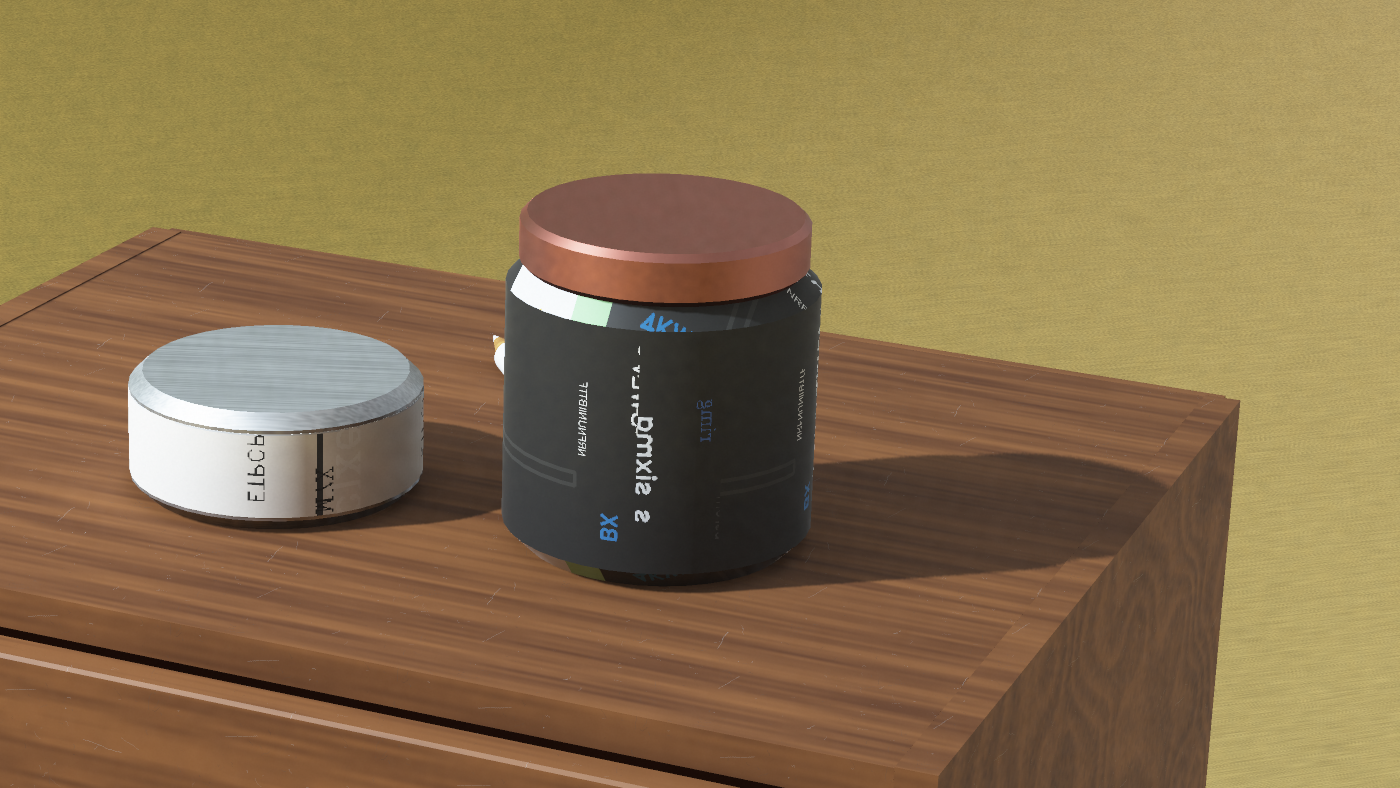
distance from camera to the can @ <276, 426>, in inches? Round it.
The camera is 40 inches from the can @ <276, 426>.
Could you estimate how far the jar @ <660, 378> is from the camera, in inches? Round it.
Maybe 38 inches.
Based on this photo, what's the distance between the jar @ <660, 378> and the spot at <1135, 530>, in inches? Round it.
Approximately 6 inches.
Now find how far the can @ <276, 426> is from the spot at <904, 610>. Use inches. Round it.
Around 7 inches.
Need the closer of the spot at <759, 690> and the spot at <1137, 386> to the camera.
The spot at <759, 690> is nearer.
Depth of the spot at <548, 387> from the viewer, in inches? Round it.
39 inches or so.
